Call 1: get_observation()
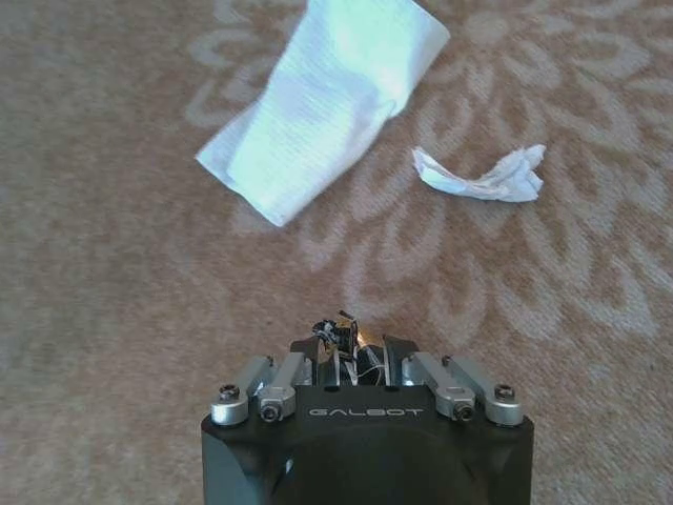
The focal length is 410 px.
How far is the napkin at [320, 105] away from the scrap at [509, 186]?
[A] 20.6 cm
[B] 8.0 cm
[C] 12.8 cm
C
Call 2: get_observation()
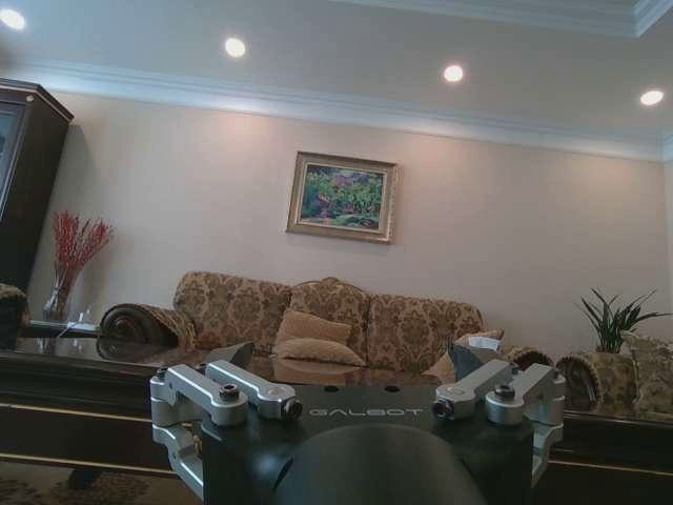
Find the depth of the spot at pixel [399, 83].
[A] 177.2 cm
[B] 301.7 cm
B
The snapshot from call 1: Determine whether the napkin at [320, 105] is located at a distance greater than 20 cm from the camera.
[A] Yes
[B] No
A
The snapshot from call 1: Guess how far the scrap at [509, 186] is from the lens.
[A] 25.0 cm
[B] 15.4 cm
A
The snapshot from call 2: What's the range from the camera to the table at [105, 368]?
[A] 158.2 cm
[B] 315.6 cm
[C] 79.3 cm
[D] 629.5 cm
C
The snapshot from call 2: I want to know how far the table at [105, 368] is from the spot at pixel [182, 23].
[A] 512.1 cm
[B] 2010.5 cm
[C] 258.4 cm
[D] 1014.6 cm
C
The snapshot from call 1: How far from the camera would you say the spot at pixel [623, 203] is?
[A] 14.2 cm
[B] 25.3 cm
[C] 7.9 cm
B
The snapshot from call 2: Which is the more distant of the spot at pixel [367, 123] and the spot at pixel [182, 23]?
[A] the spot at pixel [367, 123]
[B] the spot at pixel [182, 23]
A
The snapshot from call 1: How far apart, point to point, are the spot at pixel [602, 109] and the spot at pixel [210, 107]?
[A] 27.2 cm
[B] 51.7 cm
A
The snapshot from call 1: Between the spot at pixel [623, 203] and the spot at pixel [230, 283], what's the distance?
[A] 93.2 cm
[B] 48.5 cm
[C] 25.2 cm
C
